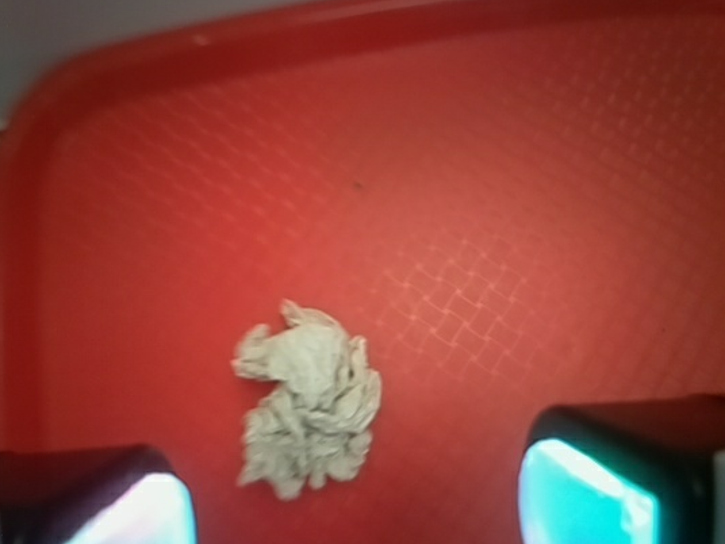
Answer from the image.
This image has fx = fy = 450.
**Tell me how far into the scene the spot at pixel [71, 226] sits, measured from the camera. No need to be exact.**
about 7 inches

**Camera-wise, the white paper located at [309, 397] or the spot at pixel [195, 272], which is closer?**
the white paper located at [309, 397]

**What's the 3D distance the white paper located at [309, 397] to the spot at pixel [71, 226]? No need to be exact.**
about 5 inches

